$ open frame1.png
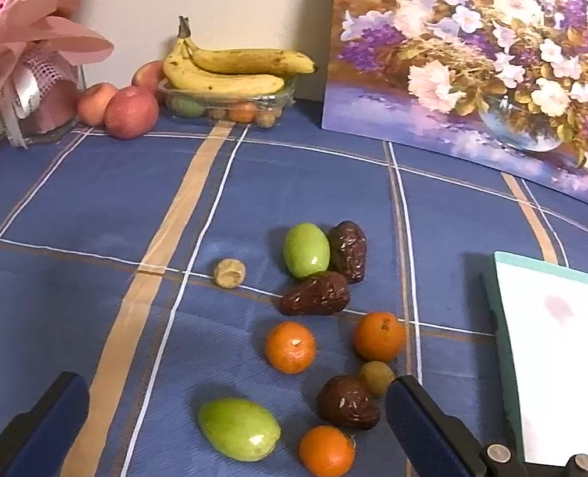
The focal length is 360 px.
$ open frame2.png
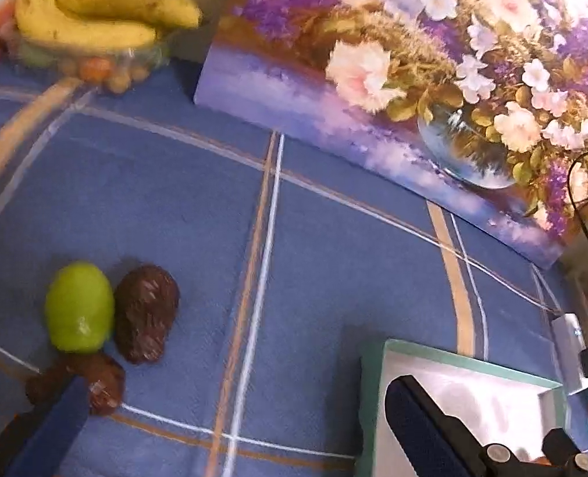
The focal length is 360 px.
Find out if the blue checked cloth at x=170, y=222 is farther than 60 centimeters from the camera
No.
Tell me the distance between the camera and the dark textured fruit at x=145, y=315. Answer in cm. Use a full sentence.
The distance from the camera to the dark textured fruit at x=145, y=315 comes out to 17.5 centimeters.
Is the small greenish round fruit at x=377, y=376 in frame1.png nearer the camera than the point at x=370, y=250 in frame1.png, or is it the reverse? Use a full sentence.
In the depth comparison of the small greenish round fruit at x=377, y=376 in frame1.png and the point at x=370, y=250 in frame1.png, the closer one is the small greenish round fruit at x=377, y=376 in frame1.png.
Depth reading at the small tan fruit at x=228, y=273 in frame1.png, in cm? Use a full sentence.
The small tan fruit at x=228, y=273 in frame1.png lies at roughly 28.6 centimeters from the camera.
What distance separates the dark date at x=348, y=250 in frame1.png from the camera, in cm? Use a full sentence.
The distance from the camera to the dark date at x=348, y=250 in frame1.png comes out to 30.6 centimeters.
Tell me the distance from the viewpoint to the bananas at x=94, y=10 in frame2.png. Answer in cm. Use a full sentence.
The bananas at x=94, y=10 in frame2.png appears at a camera distance of 27.2 centimeters.
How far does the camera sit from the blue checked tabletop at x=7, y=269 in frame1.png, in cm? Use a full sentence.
From where the picture was taken, the blue checked tabletop at x=7, y=269 in frame1.png is about 27.2 centimeters away.
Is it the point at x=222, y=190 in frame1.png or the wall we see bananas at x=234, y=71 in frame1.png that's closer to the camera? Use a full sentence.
In the comparison between the point at x=222, y=190 in frame1.png and the wall we see bananas at x=234, y=71 in frame1.png, the closer to the camera is the point at x=222, y=190 in frame1.png.
